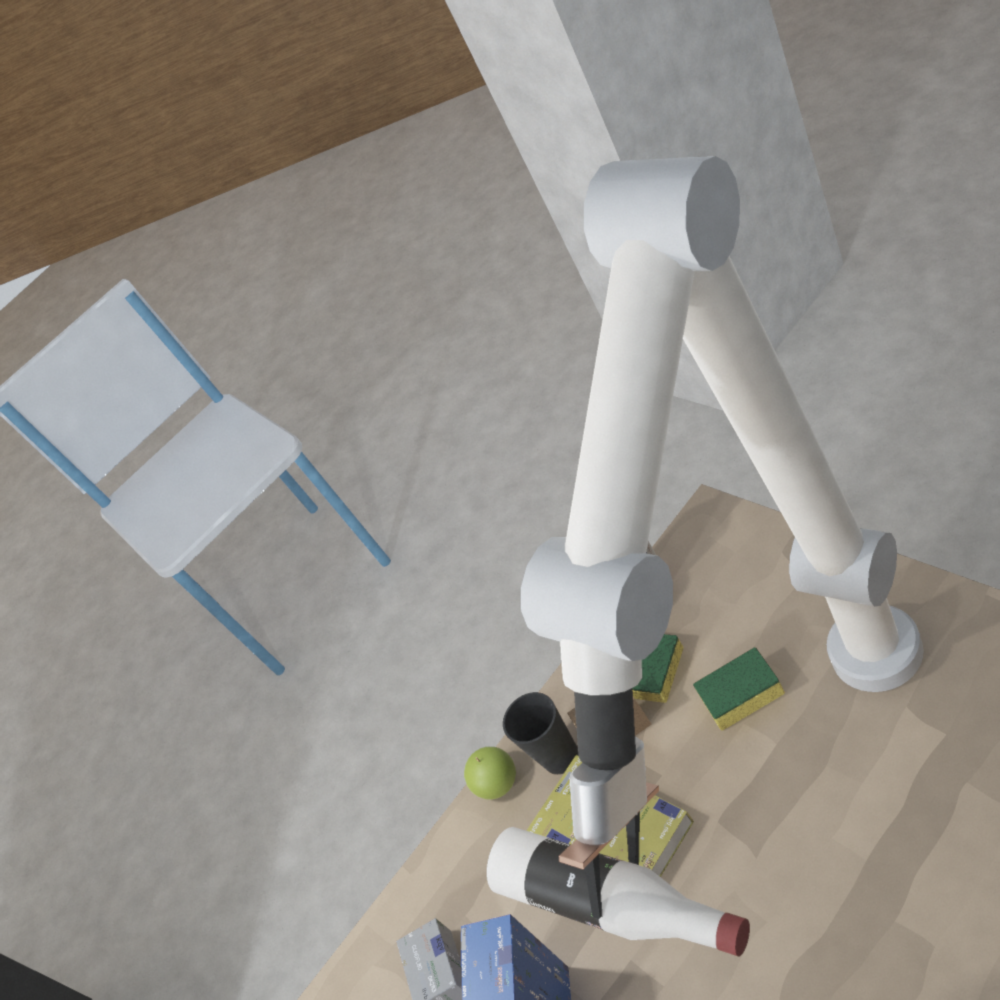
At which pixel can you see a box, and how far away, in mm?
(431, 963), 1330 mm

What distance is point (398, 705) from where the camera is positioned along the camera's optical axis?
2.57 metres

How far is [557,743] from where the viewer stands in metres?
1.42

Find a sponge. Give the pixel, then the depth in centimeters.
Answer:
(659, 670), 147.2 centimeters

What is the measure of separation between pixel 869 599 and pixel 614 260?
549 millimetres

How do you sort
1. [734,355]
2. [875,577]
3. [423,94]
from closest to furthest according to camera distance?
1. [734,355]
2. [875,577]
3. [423,94]

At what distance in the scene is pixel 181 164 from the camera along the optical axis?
476.6 centimetres

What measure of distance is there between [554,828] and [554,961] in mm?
170

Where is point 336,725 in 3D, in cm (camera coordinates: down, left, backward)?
(52.5, 38.1, -261.5)

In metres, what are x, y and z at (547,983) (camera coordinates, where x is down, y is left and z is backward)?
(0.527, -0.052, -1.225)

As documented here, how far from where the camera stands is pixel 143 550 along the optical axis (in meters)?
2.58

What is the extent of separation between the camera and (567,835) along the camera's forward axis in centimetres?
137.8

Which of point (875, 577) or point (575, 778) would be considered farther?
point (875, 577)

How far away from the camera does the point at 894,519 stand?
2316mm

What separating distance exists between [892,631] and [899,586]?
12.8 cm

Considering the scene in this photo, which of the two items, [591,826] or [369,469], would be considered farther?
[369,469]

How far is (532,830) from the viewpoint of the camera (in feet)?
4.61

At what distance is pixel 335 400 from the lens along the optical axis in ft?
11.40

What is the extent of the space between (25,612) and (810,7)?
320.9 cm
